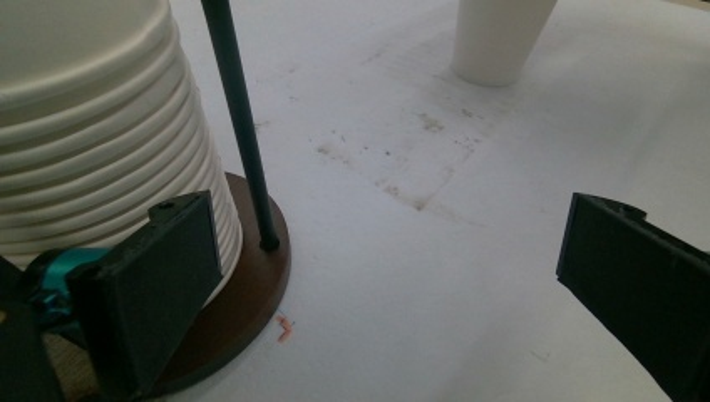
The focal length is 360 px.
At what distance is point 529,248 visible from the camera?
17.9 centimetres

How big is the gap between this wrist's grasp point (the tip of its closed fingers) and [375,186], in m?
0.092

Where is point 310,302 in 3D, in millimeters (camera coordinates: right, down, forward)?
(-19, 43, 156)

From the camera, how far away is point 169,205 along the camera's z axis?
8.0 centimetres

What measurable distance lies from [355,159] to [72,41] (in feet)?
0.520

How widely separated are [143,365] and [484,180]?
0.625ft

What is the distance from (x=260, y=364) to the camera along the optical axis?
13.8 centimetres

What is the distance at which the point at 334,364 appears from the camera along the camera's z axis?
0.456 ft

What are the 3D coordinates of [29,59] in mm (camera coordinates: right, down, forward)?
(-59, -26, 66)

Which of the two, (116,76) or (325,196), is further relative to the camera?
(325,196)

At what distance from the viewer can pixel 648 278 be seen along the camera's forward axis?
6.2cm

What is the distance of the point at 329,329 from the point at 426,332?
40 millimetres

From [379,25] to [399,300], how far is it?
0.284 m

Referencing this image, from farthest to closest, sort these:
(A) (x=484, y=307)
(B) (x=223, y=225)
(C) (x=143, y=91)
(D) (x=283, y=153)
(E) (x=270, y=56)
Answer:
(E) (x=270, y=56)
(D) (x=283, y=153)
(A) (x=484, y=307)
(B) (x=223, y=225)
(C) (x=143, y=91)

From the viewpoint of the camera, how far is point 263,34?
32.7 cm

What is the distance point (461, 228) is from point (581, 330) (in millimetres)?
67

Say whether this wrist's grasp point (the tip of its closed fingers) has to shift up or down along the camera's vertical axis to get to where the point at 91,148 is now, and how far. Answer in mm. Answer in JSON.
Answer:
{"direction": "up", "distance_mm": 19}

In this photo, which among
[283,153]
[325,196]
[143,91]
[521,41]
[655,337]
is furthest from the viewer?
[521,41]

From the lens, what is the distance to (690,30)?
374 mm

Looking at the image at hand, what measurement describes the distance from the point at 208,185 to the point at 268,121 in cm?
13.0

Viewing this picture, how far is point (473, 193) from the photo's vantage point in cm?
20.3

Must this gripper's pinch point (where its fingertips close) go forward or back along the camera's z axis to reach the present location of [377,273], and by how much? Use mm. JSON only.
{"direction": "forward", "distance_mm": 53}

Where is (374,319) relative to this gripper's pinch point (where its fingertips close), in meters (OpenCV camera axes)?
(-0.002, 0.042, 0.038)

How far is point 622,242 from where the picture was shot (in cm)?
6.6

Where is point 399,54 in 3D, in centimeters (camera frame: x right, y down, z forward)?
(3.8, -12.6, 31.1)

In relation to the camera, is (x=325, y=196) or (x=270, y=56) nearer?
(x=325, y=196)

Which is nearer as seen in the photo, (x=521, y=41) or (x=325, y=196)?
(x=325, y=196)
